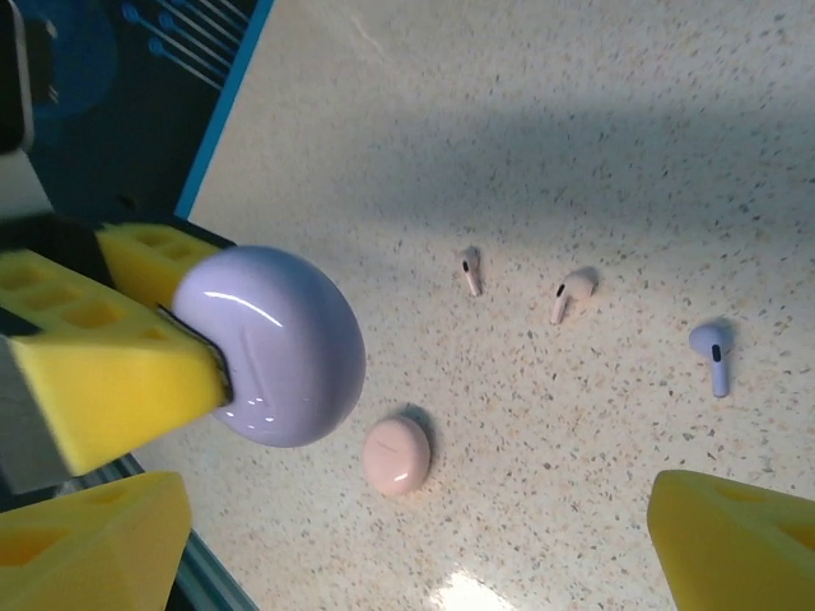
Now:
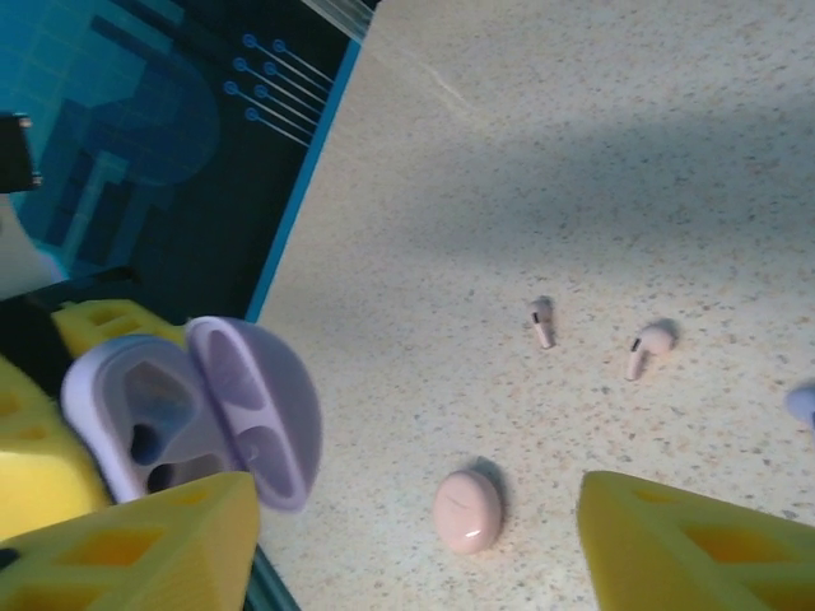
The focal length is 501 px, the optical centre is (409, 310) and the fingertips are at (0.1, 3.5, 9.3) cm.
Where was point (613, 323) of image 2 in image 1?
[538, 272]
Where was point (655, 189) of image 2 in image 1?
[580, 144]
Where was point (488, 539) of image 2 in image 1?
[416, 480]
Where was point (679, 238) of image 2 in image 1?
[601, 192]
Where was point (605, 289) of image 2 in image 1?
[531, 239]
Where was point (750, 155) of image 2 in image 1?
[667, 115]
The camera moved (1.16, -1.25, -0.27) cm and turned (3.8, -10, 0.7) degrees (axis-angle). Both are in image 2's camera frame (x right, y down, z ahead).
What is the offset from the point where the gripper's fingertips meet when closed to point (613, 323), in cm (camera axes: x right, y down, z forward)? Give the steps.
Match in image 1: (538, 272)
Lens distortion: small
Corrected for the turn = (538, 272) rotated by (-3.8, 10, -0.7) degrees = (636, 302)
Disparity in x = 636 − 613 = 23 px
Pixels from centre = 636 − 409 = 227 px
Depth = (focal length × move right − pixels from centre × move ahead) / disparity = (501 × 1.16 − 227 × (-0.27)) / 23 = (581.16 − (-61.29)) / 23 = 642.45 / 23 = 27.9 cm
Right of the camera = (x − centre x) × depth / focal length = (613 − 409) × 27.9 / 501 = 11.4 cm
Down from the camera = (y − centre y) × depth / focal length = (323 − 310) × 27.9 / 501 = 0.7 cm
From the fingertips = (right, down, depth) − fingertips = (11.4, 0.7, 27.9) − (0.1, 3.5, 9.3) = (11.3, -2.8, 18.6) cm
Between the fingers? no
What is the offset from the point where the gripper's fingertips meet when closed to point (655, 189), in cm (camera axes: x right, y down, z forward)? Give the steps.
Match in image 1: (580, 144)
Lens distortion: small
Corrected for the turn = (580, 144) rotated by (-3.8, 10, -0.7) degrees = (678, 166)
Disparity in x = 678 − 655 = 23 px
Pixels from centre = 678 − 409 = 269 px
Depth = (focal length × move right − pixels from centre × move ahead) / disparity = (501 × 1.16 − 269 × (-0.27)) / 23 = (581.16 − (-72.63)) / 23 = 653.79 / 23 = 28.4 cm
Right of the camera ≈ 14.1 cm
Down from the camera ≈ -7.0 cm
From the fingertips = (right, down, depth) − fingertips = (14.1, -7.0, 28.4) − (0.1, 3.5, 9.3) = (14.0, -10.5, 19.1) cm
Between the fingers? no
